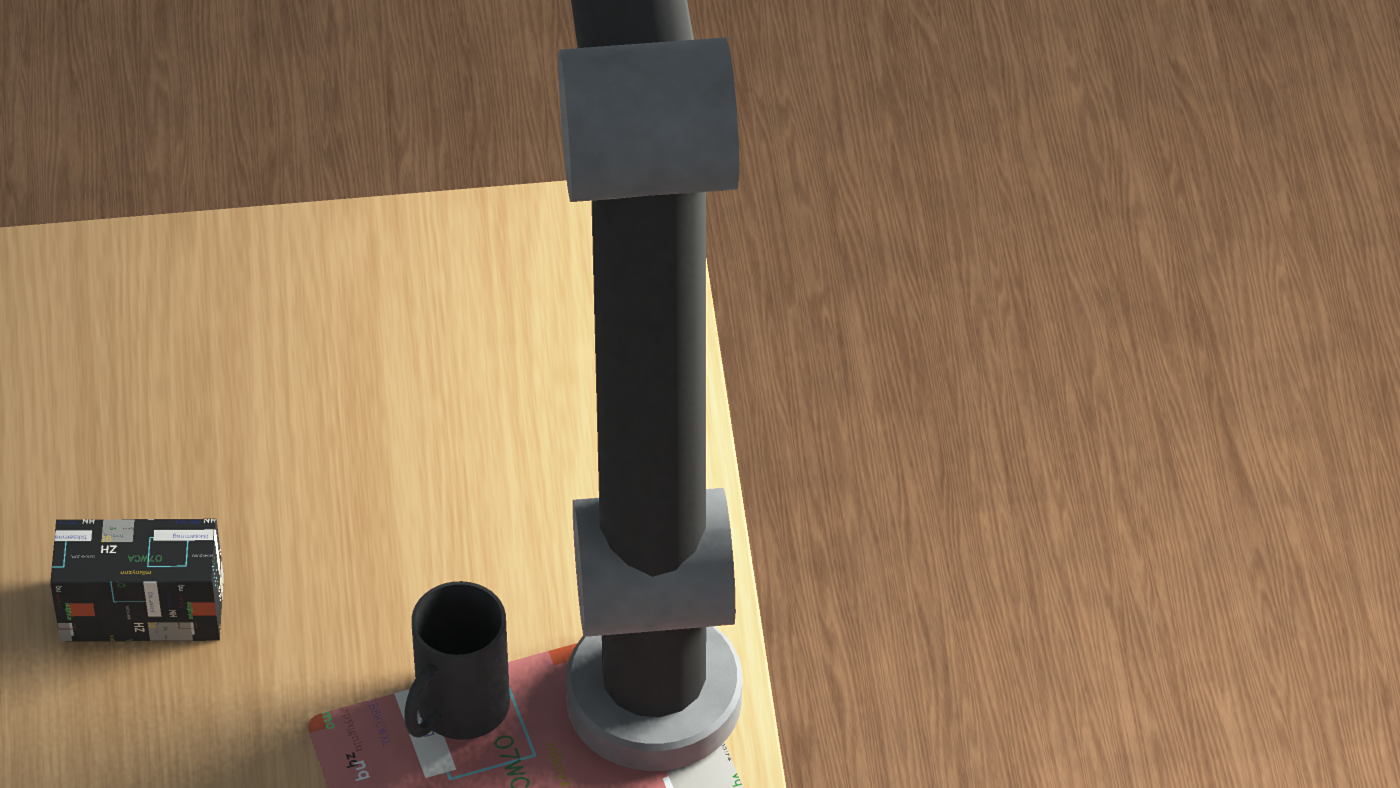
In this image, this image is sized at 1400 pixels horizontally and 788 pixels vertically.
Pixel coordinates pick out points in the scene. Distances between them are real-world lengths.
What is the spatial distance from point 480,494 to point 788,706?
35.56 inches

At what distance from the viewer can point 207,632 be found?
146.83 inches

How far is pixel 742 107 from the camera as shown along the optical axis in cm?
515.5

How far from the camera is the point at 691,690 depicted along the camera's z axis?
3646mm

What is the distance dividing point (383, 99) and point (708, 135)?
203.1 cm

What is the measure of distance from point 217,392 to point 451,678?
40.8 cm

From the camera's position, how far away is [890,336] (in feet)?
16.26

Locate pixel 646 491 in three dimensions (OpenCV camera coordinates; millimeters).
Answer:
(-38, 70, 3440)

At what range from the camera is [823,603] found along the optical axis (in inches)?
186.72

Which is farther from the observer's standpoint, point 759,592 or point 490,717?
point 759,592

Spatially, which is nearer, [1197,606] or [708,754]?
[708,754]

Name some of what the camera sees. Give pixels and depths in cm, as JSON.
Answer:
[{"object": "box", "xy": [137, 580], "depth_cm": 367.8}]

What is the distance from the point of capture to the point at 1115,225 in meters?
5.05

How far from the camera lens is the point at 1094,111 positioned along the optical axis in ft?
16.91

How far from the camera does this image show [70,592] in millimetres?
3687

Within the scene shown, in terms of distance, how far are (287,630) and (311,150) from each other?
1.44m

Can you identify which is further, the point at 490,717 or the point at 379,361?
the point at 379,361

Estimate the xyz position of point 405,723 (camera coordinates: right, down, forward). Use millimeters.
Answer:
(-223, 250, 3620)
